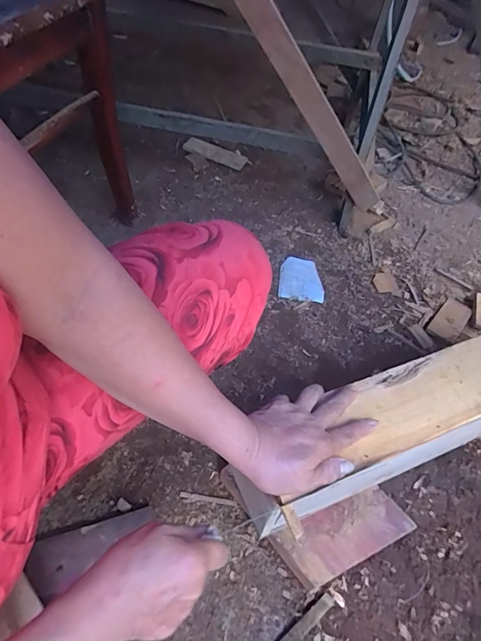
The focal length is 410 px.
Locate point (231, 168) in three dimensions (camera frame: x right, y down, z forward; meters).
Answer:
(-0.023, -0.415, 1.105)

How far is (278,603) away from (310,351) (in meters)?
0.392

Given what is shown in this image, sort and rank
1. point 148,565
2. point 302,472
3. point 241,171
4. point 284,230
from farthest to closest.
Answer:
point 241,171
point 284,230
point 302,472
point 148,565

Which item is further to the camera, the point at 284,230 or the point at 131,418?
the point at 284,230

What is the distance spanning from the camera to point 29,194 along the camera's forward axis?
0.210m

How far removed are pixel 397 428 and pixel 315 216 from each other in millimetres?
679

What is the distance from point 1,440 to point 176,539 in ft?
0.504

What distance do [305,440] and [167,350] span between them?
0.542 feet

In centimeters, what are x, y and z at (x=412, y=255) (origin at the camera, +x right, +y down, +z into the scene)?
(40.2, -15.3, 94.4)

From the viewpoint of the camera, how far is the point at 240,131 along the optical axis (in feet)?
3.044

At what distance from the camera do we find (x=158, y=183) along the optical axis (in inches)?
40.70

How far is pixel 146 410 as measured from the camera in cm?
32.5

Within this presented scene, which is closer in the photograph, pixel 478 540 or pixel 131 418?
pixel 131 418

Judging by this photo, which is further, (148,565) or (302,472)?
(302,472)

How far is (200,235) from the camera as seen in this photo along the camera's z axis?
0.369 meters

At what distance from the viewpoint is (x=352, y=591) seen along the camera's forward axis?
20.58 inches

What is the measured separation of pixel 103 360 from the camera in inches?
11.36

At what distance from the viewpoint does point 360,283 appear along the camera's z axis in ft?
2.852

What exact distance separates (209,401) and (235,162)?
3.039 feet

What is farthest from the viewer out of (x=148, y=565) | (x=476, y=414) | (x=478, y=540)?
(x=478, y=540)

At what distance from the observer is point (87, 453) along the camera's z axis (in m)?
0.377

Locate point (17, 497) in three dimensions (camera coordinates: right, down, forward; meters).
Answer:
(-0.149, 0.118, 0.271)

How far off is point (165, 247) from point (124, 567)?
256 millimetres
